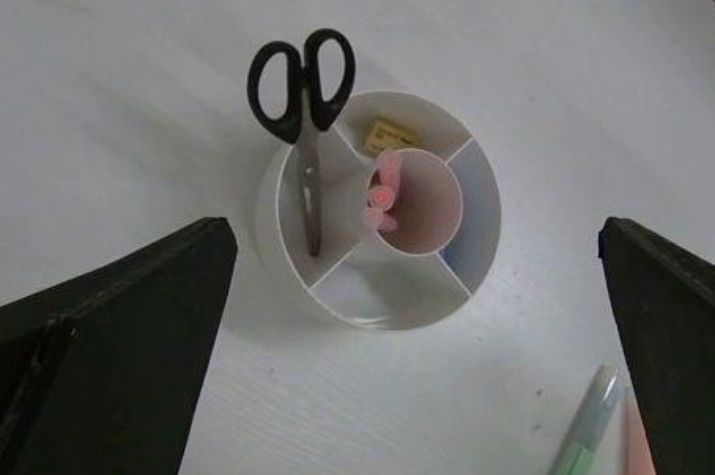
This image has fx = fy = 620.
Q1. Need the left-right offset of the scissors seen at column 307, row 115 wrt the fingertips.
A1. For the scissors seen at column 307, row 115: 67 millimetres to the left.

Q2. How much more must the gripper move forward for its fingers to be level with the scissors seen at column 307, row 115?
A2. Around 155 millimetres to go.

